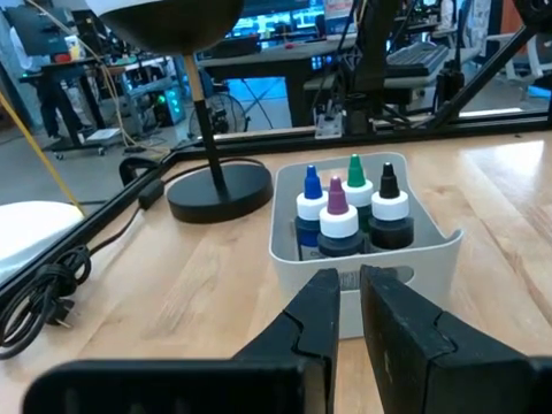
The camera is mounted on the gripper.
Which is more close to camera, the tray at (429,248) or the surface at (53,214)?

Looks like the tray at (429,248).

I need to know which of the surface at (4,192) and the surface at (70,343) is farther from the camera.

The surface at (4,192) lies farther out.

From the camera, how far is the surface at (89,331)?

Roughly 13.7 inches.

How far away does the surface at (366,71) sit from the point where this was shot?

24.6 inches from the camera.

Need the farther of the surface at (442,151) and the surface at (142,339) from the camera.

Farther: the surface at (442,151)

